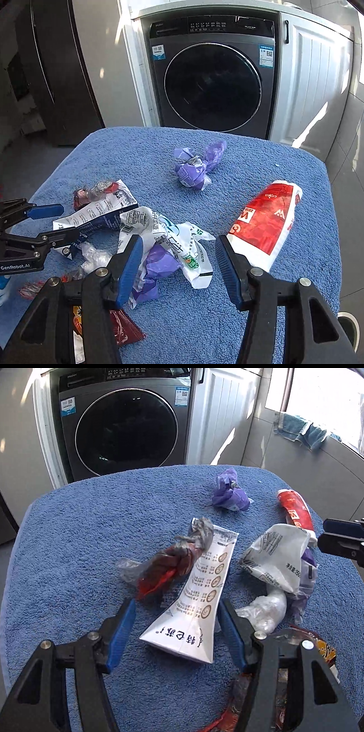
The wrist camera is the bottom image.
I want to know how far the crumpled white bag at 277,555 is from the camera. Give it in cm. about 14.8 cm
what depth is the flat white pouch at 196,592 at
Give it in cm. about 12.4 cm
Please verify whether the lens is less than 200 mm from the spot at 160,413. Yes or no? no
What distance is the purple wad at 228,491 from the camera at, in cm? about 22.1 cm
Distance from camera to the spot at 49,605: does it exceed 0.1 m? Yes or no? yes
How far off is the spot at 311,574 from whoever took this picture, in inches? about 5.3 in
